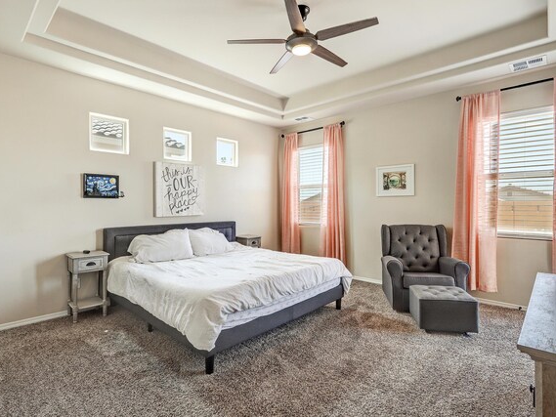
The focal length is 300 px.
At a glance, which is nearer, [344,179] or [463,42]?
[463,42]

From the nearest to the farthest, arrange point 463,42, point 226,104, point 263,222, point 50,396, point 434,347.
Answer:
point 50,396 → point 434,347 → point 463,42 → point 226,104 → point 263,222

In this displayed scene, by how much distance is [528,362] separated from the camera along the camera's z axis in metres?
2.52

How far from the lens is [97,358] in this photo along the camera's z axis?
2549 mm

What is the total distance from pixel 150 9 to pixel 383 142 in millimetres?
3758

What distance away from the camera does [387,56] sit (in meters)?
3.98

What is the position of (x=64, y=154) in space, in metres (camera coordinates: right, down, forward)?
(-2.59, -0.65, 3.53)

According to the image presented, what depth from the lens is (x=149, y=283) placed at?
2.87m

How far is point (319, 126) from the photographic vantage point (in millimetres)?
5776

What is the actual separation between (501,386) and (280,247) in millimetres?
4554

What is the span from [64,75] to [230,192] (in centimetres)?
287

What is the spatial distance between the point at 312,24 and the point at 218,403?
12.0 feet

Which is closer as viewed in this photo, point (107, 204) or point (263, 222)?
point (107, 204)

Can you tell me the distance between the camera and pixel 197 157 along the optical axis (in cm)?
491

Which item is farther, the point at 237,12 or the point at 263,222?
the point at 263,222

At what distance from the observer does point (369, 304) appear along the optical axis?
13.1 feet

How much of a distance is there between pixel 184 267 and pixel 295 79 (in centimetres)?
329

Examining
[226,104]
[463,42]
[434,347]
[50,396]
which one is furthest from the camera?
[226,104]

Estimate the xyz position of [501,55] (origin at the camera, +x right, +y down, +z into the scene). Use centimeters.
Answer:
(259, -178, 351)

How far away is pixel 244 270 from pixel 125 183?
219cm

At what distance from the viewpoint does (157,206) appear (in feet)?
14.3

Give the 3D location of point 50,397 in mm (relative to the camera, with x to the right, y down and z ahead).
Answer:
(-1587, 1320, 2030)

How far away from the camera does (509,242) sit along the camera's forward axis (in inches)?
153
